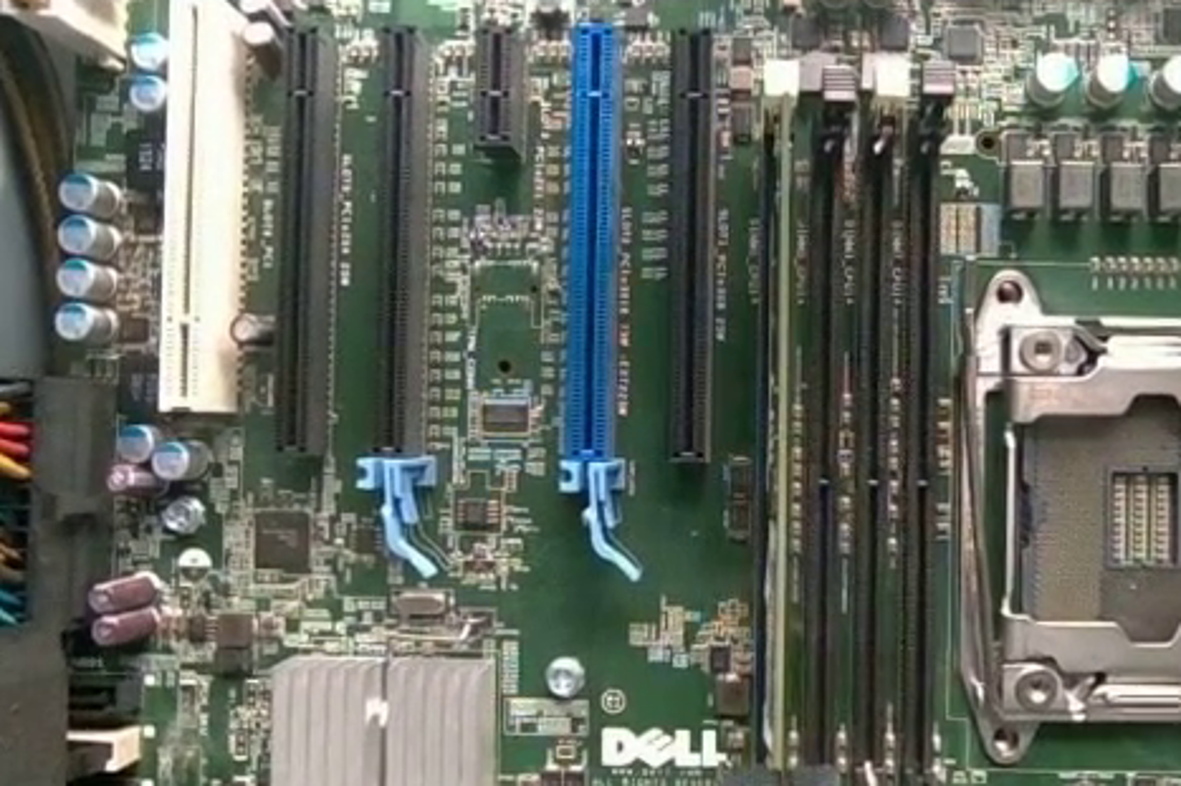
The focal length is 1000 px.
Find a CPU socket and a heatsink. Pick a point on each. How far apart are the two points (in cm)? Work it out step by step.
CPU socket: pixel (1134, 471), depth ≈ 20.9 cm
Heatsink: pixel (383, 741), depth ≈ 20.5 cm
Gap in the image plane ≈ 16.6 cm
Depth gap = 20.9 − 20.5 = 0.4 cm
Straight-line distance = √(gap in the image plane² + depth gap²) = √(16.6² + 0.4²) = 16.6 cm
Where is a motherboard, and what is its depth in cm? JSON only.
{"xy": [830, 307], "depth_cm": 21.1}
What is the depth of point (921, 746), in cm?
20.7
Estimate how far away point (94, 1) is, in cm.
20.5
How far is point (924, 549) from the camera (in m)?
0.21
